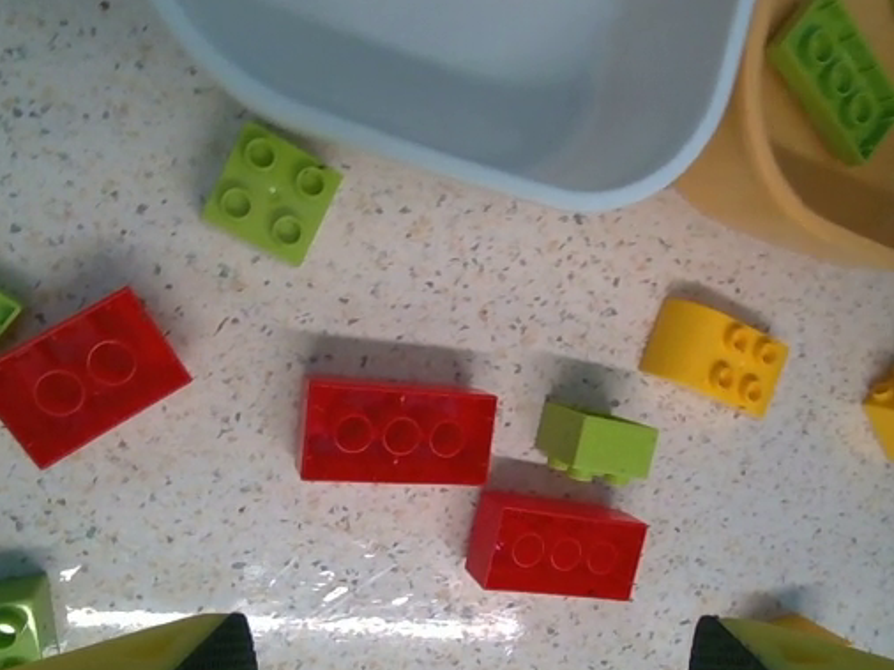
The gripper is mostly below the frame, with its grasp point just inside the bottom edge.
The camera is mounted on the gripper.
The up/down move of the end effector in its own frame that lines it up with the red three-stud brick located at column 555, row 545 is 9 cm down.
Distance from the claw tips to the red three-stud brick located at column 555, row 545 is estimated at 16 cm.
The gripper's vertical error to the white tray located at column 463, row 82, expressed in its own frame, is 6 cm up.
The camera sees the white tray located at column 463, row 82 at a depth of 23 cm.
